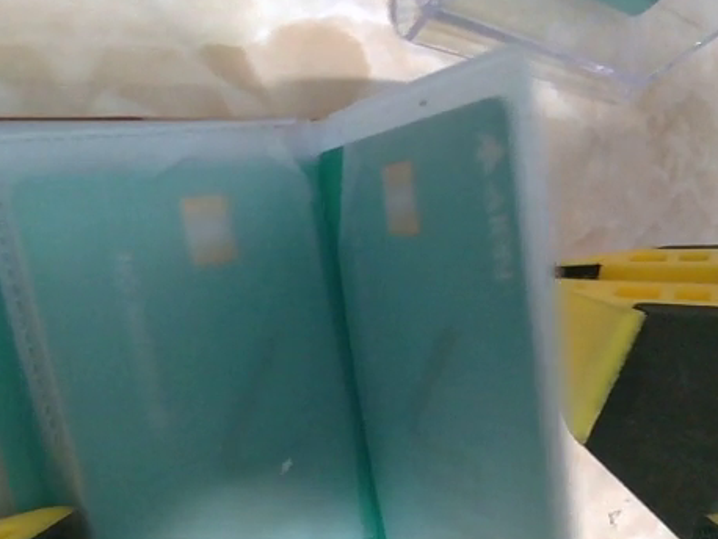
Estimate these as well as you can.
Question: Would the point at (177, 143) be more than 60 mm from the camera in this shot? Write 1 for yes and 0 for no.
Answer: 1

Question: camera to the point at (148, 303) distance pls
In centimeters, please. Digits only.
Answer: 9.6

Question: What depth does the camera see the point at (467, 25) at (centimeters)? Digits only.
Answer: 16.2

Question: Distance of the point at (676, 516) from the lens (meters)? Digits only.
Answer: 0.129

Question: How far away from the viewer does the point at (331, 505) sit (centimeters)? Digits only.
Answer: 11.6

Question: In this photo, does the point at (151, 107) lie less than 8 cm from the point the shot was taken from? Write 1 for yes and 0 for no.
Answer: 0

